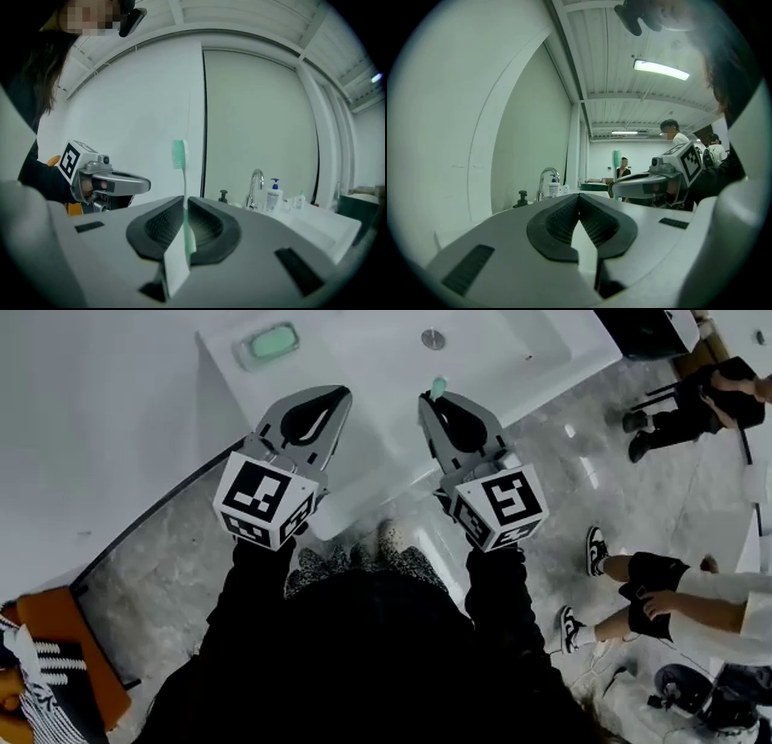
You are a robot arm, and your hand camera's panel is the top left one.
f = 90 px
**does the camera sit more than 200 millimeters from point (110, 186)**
Nope

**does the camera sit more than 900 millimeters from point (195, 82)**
Nope

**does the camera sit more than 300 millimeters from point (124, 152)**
Yep

